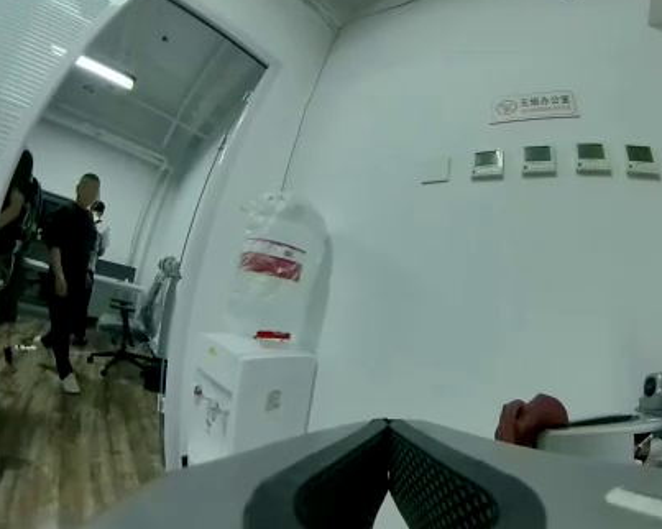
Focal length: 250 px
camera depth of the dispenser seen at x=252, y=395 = 592 millimetres
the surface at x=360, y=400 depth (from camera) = 634 millimetres
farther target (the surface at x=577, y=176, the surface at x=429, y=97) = the surface at x=429, y=97
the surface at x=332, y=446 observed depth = 72 millimetres
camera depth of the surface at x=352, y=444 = 73 millimetres
